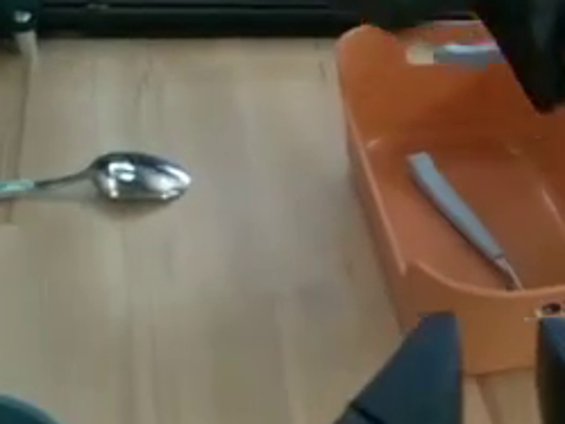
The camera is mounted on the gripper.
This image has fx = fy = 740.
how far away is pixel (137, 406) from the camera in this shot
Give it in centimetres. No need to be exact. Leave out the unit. 33
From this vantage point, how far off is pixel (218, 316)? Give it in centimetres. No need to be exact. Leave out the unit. 37
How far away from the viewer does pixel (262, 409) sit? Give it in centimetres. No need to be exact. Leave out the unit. 33
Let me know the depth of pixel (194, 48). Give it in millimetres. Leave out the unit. 531
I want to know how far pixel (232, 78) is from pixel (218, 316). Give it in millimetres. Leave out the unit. 198
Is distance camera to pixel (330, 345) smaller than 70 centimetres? Yes.
